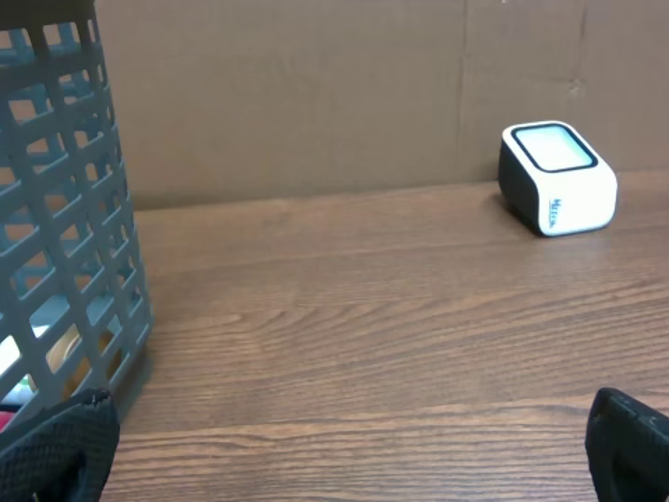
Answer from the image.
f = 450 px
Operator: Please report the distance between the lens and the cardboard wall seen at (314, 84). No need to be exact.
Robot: 23 in
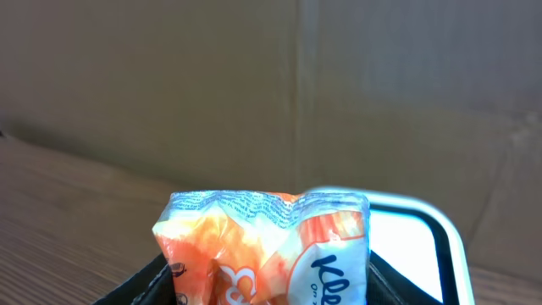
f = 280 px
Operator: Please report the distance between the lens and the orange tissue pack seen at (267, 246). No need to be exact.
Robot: 3 in
